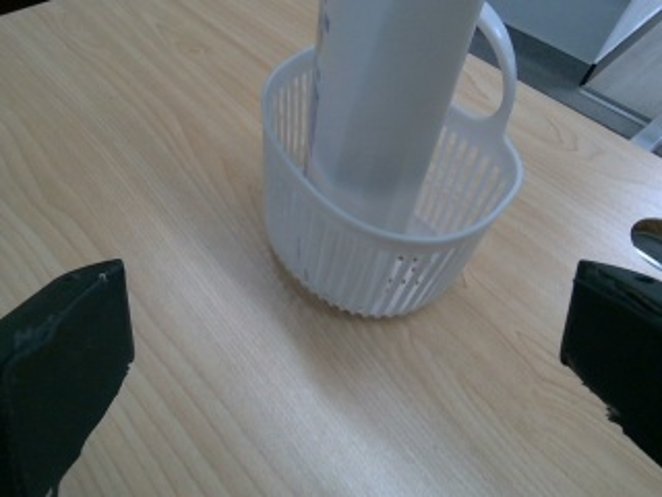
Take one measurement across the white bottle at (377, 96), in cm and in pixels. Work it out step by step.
Real size ≈ 5.0 cm
Endpoints: (314, 77), (442, 117)
Apparent size = √((442 − 314)² + (117 − 77)²) = 134 px
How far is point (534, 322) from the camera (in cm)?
25.9
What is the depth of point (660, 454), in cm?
7.0
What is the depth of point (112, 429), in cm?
21.6
